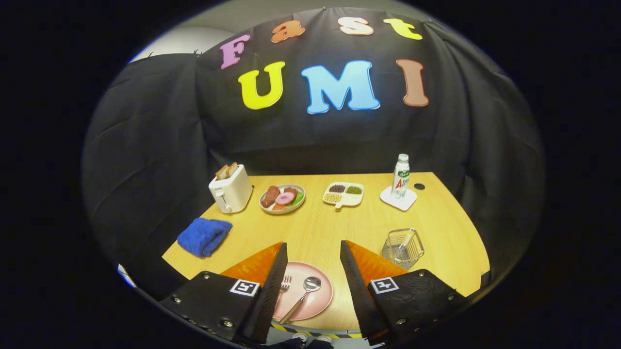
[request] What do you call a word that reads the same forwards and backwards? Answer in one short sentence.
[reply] It's called a palindrome.
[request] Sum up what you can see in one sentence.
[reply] My two orange-and-black gripper fingers are over a wooden table set with a toaster, a blue cloth, dishes of food, a bottle, a wire basket and a plate with cutlery, in front of a black curtain with colourful letters.
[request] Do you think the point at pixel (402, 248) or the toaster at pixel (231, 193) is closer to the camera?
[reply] point at pixel (402, 248)
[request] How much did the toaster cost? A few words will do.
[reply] Can't tell from the photo.
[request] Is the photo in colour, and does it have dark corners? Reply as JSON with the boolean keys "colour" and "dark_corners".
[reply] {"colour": true, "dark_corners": true}
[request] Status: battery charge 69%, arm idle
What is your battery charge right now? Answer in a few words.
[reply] It's at 69%.
